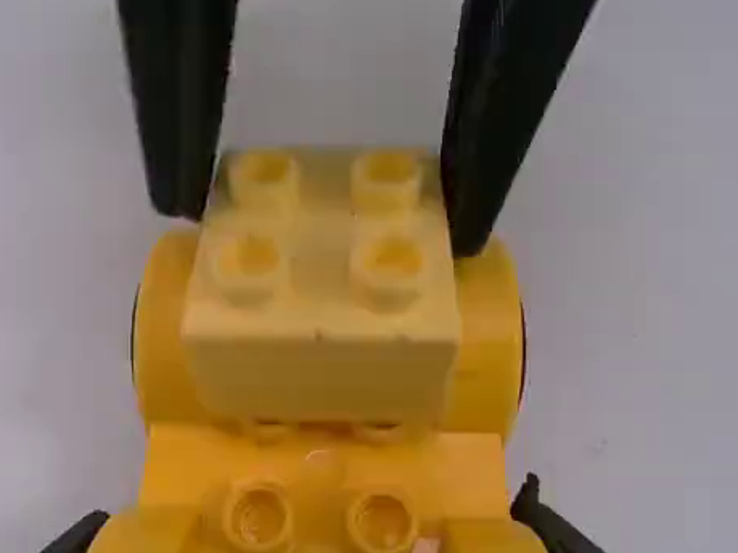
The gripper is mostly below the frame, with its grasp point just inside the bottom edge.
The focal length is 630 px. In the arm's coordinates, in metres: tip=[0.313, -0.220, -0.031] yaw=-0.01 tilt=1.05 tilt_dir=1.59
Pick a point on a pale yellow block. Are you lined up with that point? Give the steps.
Pale yellow block: pixel (322, 317)
Spot straight below the gripper: (316, 542)
Offset right in the picture ≈ 0.003 m
Offset up in the picture ≈ 0.015 m
Picture right, in the arm's axes = (cos(yaw), sin(yaw)) = (cos(-0.01), sin(-0.01)) = (1.000, -0.010)
Picture up, in the arm's axes = (-sin(yaw), cos(yaw)) = (0.010, 1.000)
Move = offset right × picture right + offset up × picture up = 0.003 × (1.000, -0.010) + 0.015 × (0.010, 1.000) = (0.003, 0.015) m
New position = tip + move = (0.313, -0.220) + (0.003, 0.015) = (0.316, -0.205) m
Length of the move = √(0.003² + 0.015²) = 0.015 m
Lined up (within 0.02 m)? 0.015 < 0.02, so yes
